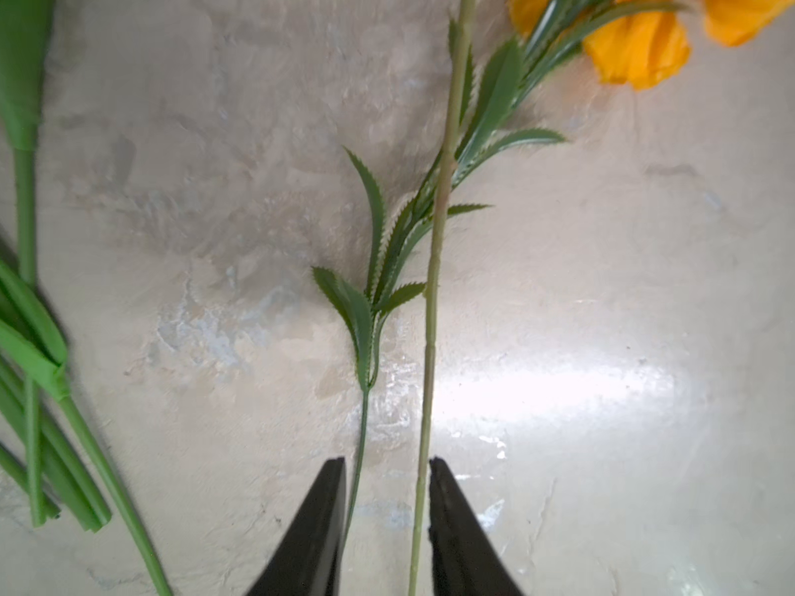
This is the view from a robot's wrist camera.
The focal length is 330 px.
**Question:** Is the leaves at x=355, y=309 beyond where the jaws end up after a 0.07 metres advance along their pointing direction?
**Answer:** No.

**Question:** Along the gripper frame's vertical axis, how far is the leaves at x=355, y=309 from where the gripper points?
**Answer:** Up: 0.024 metres.

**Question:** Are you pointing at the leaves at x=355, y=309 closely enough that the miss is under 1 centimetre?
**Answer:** No.

